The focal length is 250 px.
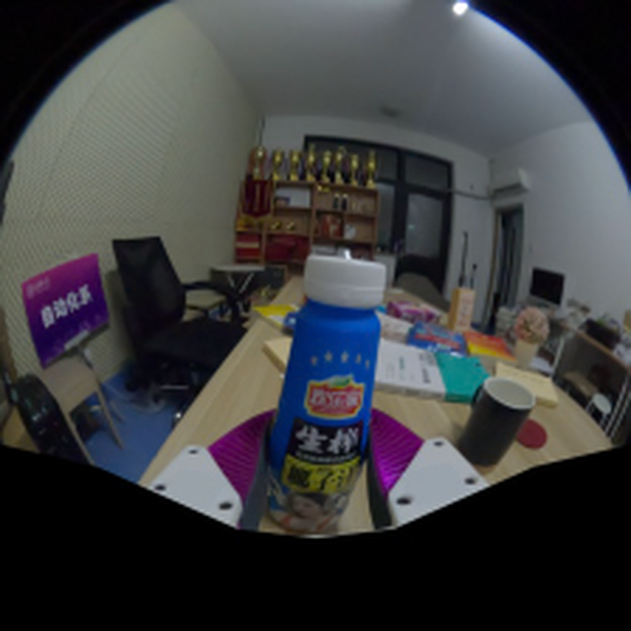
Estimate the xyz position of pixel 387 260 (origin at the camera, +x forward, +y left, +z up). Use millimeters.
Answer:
(3393, -1011, 771)

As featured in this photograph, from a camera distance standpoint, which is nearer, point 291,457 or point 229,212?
point 291,457

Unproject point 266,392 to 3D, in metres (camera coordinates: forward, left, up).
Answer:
(0.361, 0.078, -0.122)

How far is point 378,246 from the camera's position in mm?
3388

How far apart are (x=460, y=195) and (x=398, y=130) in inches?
55.48

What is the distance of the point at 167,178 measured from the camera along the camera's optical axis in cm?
137.5

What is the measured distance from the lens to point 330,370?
9.6cm

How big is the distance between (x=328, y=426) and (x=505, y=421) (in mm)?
224

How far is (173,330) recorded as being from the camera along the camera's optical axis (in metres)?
1.22

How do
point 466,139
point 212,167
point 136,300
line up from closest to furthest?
1. point 136,300
2. point 212,167
3. point 466,139

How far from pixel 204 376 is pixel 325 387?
4.272 ft

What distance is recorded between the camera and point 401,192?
316.1 cm

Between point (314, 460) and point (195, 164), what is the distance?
236.3 centimetres

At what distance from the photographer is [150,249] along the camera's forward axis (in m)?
1.17

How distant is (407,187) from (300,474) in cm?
384.9

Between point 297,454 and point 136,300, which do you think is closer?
point 297,454

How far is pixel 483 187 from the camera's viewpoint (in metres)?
2.97

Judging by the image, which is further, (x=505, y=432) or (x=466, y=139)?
(x=466, y=139)

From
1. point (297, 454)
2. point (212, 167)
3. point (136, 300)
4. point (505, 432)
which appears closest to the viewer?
point (297, 454)

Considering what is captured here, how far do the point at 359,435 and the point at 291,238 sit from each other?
322.7 centimetres

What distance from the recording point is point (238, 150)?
242.9cm

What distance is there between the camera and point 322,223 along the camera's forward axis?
9.935ft

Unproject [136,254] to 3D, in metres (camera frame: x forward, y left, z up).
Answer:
(1.040, 0.982, 0.322)
